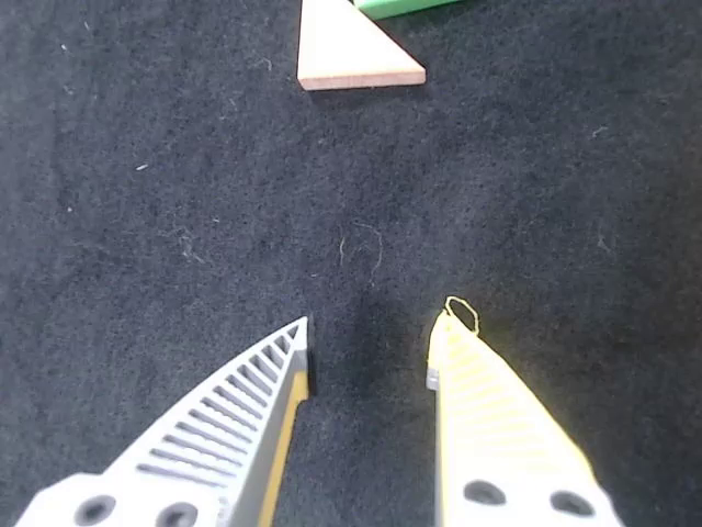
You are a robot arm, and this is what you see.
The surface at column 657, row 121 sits 130 millimeters from the camera.
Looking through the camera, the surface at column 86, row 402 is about 165 millimeters away.
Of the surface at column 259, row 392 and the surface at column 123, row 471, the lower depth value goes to the surface at column 123, row 471.
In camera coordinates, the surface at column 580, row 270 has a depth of 132 millimeters.
